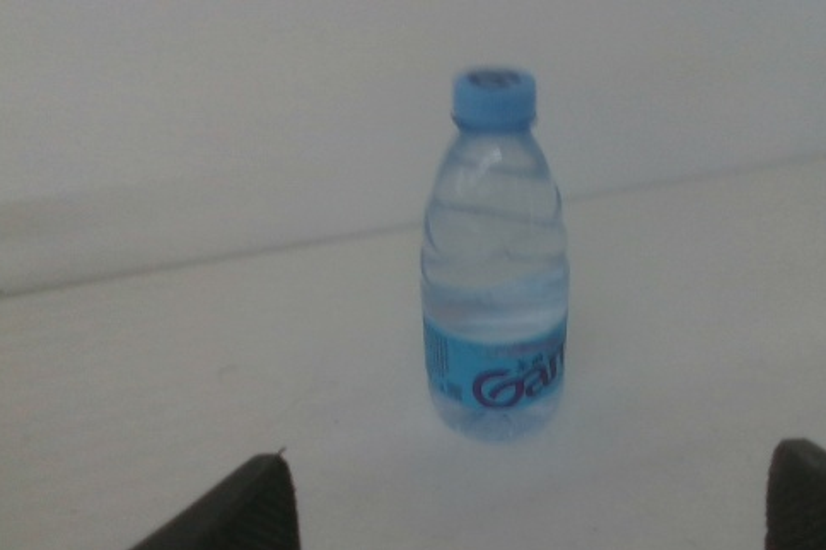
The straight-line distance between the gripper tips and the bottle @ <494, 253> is 18.6 centimeters.
